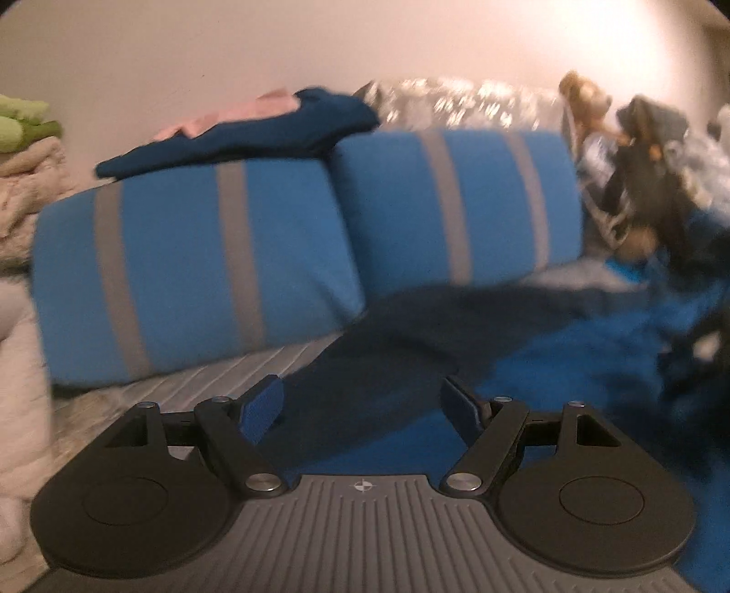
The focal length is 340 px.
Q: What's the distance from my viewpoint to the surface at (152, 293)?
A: 0.409 m
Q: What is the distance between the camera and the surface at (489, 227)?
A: 0.573 m
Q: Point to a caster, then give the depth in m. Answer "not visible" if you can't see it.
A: not visible
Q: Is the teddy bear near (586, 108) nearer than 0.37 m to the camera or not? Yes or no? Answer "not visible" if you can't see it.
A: No
